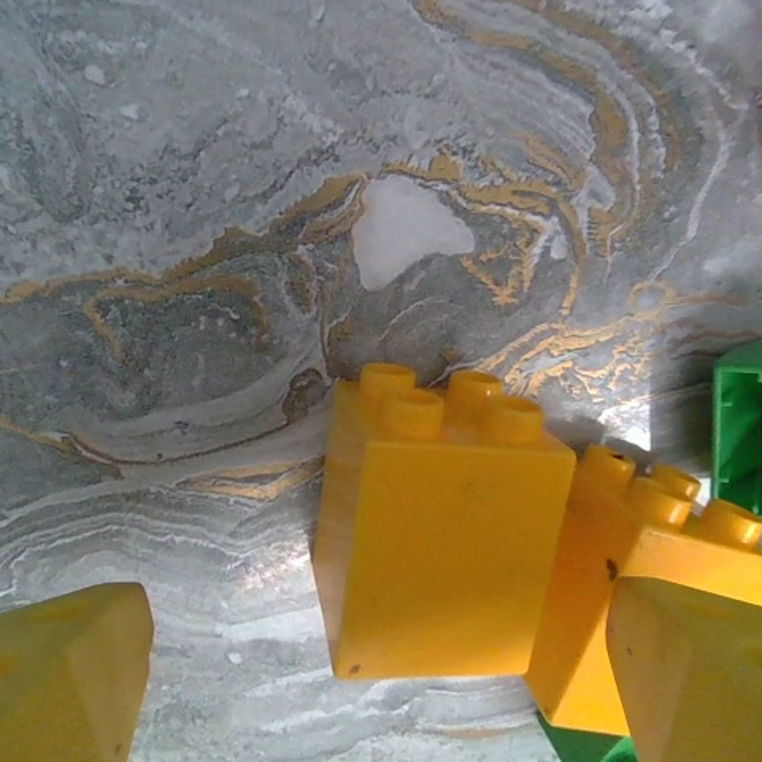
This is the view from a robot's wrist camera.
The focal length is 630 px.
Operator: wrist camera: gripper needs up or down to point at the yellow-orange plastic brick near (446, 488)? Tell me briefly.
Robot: That's a move up.
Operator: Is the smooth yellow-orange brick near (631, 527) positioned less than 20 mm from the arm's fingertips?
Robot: no
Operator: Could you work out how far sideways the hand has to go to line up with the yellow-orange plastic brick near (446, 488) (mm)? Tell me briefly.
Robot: It's 10 mm right.
